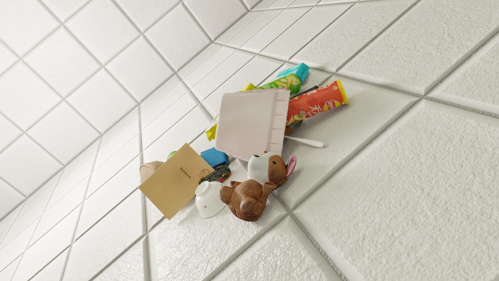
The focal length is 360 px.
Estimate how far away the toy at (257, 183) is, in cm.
87.5
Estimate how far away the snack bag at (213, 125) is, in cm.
127.5
